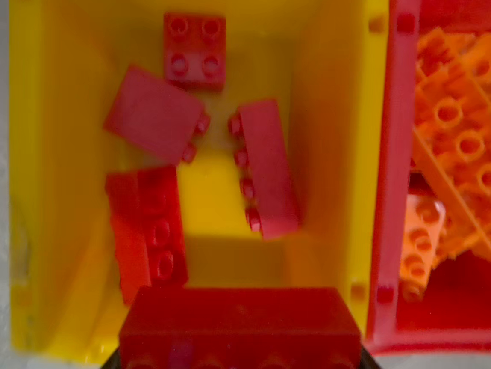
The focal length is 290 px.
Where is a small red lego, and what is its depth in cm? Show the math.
Position in the image: (194, 33)
Edges: (164, 51), (225, 52)
Size in the image = √((225 - 164)² + (52 - 51)²) = 61 px
Actual size ≈ 3.1 cm
Depth = focal length · actual size / size in the image = 290 · 3.1 / 61 = 14.7 cm
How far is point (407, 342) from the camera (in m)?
0.146
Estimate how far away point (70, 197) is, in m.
0.112
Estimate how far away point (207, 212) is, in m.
0.172
